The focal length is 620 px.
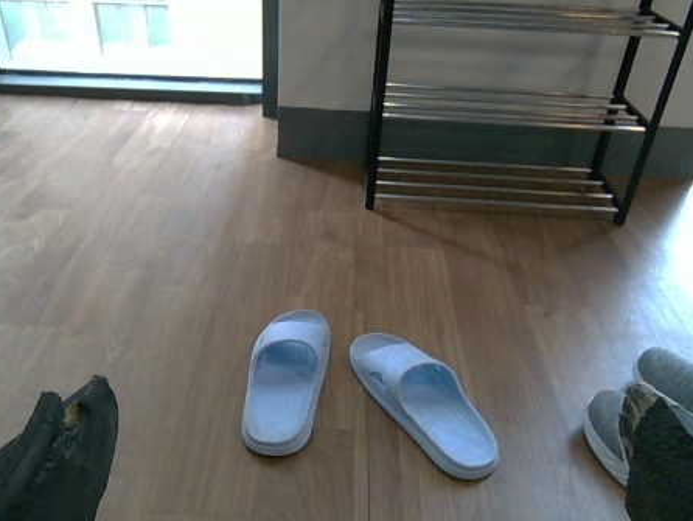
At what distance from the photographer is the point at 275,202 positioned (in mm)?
1185

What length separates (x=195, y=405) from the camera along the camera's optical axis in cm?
74.5

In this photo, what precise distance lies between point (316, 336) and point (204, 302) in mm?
205

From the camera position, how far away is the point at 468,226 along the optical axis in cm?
113.0

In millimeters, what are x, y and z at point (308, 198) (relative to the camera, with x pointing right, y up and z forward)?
(-75, 120, 1201)

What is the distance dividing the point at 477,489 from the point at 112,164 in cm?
101.8

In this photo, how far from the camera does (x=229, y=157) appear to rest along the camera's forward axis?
1.350 metres

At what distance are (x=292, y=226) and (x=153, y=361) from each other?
401 millimetres

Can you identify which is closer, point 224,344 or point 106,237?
point 224,344

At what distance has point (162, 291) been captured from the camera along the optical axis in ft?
3.053

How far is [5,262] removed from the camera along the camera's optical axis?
3.241ft

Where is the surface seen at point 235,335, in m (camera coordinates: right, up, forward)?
(-0.155, -0.104, 0.855)

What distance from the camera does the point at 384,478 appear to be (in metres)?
0.677

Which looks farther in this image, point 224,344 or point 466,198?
point 466,198

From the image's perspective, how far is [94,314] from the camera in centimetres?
87.6

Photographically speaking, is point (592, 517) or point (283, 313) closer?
point (592, 517)

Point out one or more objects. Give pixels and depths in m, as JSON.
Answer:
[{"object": "wooden floor", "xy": [123, 244], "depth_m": 1.044}]

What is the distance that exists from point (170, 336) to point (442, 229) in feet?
1.710
